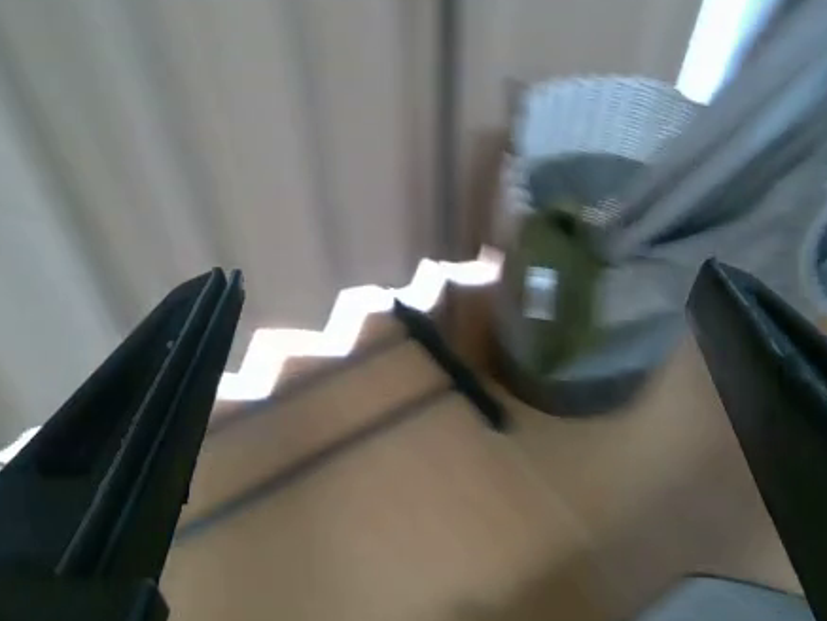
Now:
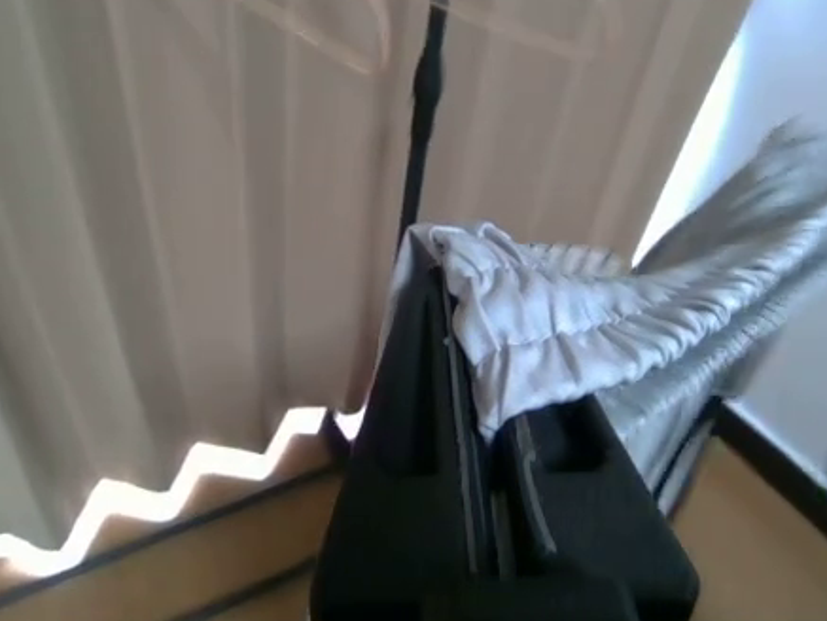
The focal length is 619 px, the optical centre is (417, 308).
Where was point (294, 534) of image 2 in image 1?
[375, 399]
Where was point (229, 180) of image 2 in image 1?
[264, 33]
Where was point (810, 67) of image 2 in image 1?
out of view
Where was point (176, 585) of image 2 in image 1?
[274, 452]
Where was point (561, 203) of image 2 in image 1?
[596, 42]
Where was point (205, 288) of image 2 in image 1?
[256, 156]
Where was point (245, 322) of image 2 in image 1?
[299, 191]
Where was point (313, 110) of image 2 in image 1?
out of view
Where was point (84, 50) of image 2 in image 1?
out of view
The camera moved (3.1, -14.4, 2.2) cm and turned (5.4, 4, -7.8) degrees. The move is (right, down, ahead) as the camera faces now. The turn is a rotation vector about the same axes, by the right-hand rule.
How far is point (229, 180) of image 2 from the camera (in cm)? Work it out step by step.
Match in image 1: (264, 33)
Lens distortion: small
Without the rotation = (264, 33) rotated by (-5.4, -4, 7.8) degrees = (259, 76)
Disparity in y = 76 - 180 = -104 px
Pixels from centre = 76 - 308 = -232 px
Depth = (focal length · move down - pixels from centre · move ahead) / disparity = (619 · (-14.4) - (-232) · 2.2) / (-104) = (-8913.6 - (-510.4)) / (-104) = -8403.2 / (-104) = 80.8 cm
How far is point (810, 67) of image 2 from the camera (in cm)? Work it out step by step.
Match in image 1: out of view, so can't triangulate
Estimated depth ≈ 109.3 cm
